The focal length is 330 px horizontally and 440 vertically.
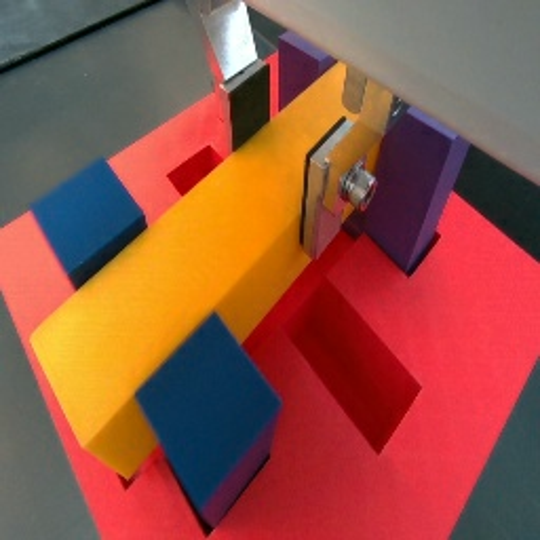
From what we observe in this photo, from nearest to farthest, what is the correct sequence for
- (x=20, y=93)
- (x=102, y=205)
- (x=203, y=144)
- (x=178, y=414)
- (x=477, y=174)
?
(x=178, y=414)
(x=102, y=205)
(x=203, y=144)
(x=477, y=174)
(x=20, y=93)

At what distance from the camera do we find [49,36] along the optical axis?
347 millimetres

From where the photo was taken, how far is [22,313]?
6.35 inches

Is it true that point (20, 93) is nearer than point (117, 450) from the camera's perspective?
No

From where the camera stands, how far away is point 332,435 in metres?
0.143

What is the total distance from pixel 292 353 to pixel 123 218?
88 mm

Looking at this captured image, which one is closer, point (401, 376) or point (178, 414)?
point (178, 414)

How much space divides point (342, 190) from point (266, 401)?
58mm

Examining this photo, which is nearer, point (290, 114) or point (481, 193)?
point (290, 114)

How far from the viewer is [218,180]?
0.132 m

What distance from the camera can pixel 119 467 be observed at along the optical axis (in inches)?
4.16

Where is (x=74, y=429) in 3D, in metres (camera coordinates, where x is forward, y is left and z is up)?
(0.090, 0.052, -0.033)

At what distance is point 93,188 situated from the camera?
0.404ft

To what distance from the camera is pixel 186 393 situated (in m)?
0.094

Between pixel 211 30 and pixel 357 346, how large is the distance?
0.447 feet

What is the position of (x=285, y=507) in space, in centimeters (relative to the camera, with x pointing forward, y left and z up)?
(13.1, -0.9, -7.1)

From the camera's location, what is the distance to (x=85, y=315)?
0.105 m

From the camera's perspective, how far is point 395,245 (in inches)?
7.00

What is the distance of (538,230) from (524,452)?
12.1 cm

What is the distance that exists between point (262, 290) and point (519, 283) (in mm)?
150

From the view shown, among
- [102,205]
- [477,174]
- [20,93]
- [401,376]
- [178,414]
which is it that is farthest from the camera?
[20,93]

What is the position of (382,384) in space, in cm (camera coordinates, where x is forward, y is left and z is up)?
(17.9, -6.5, -4.7)

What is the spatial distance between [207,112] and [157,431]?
184 millimetres
